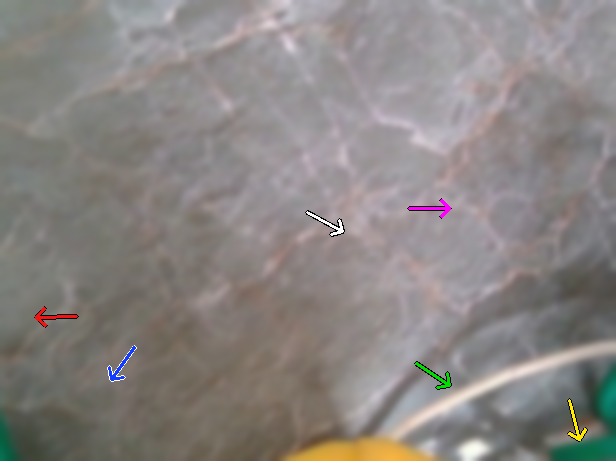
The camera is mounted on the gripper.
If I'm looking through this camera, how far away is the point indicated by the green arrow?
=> 100 mm
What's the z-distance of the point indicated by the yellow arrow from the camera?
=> 107 mm
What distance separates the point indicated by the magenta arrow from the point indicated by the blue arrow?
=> 54 mm
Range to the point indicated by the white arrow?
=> 93 mm
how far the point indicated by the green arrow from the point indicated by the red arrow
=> 61 mm
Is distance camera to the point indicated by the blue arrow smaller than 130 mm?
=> yes
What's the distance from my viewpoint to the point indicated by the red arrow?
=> 83 mm
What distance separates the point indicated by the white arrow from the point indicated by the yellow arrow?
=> 57 mm
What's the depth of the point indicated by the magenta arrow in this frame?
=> 98 mm
